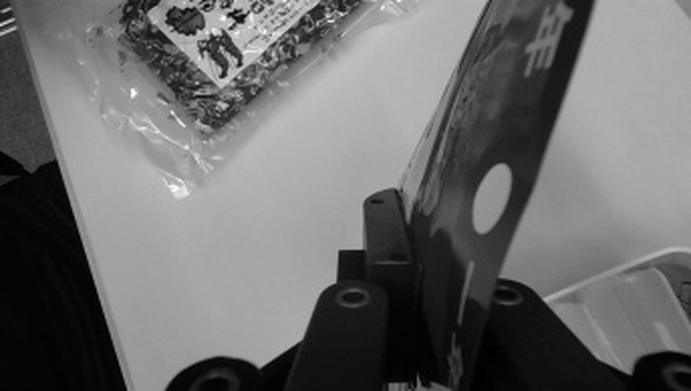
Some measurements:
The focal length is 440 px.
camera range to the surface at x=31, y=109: 1188 mm
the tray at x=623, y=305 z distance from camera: 264 mm
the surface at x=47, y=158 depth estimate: 1142 mm
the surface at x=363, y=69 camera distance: 356 mm
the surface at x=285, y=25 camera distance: 360 mm
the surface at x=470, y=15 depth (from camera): 358 mm
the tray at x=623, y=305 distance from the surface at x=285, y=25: 319 mm
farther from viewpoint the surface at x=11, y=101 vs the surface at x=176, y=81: the surface at x=11, y=101
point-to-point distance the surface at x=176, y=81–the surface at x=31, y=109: 1087 mm
